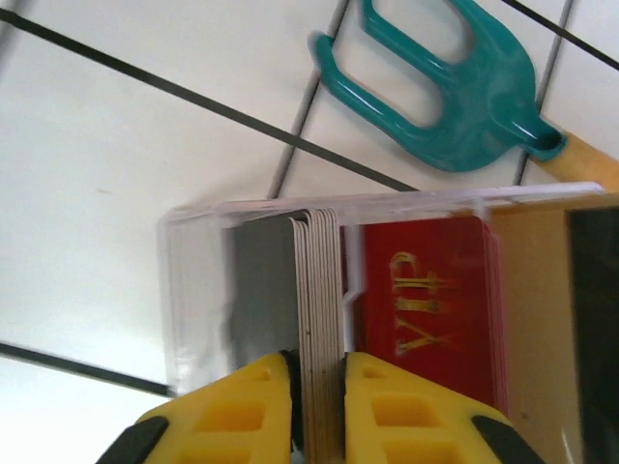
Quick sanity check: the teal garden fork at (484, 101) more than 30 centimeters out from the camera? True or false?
false

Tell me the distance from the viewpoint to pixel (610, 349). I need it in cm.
about 8.4 centimeters

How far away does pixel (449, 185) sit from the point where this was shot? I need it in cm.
about 16.0 centimeters

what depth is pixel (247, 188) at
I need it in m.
about 0.139 meters

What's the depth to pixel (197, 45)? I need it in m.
about 0.136 meters

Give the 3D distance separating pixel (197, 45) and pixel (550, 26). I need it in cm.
about 16.0 centimeters

